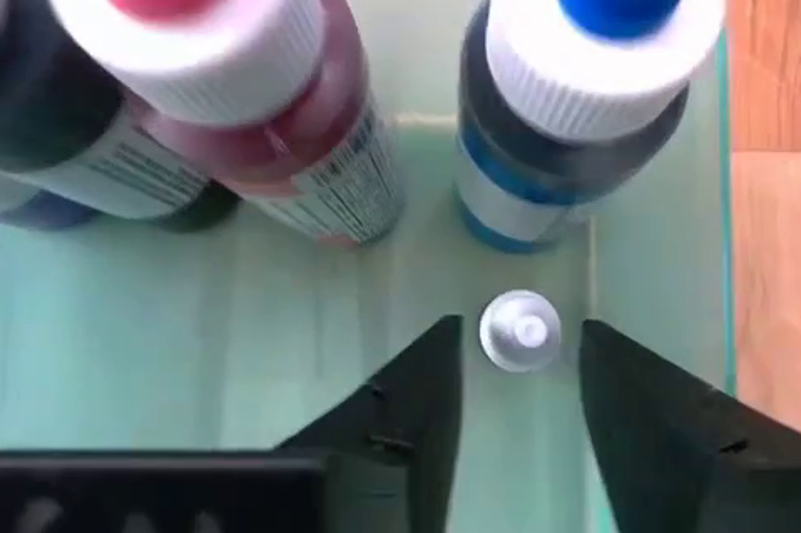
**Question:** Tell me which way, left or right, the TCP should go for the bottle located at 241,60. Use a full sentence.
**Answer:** Horizontally, the bottle located at 241,60 is offset from the gripper to the left.

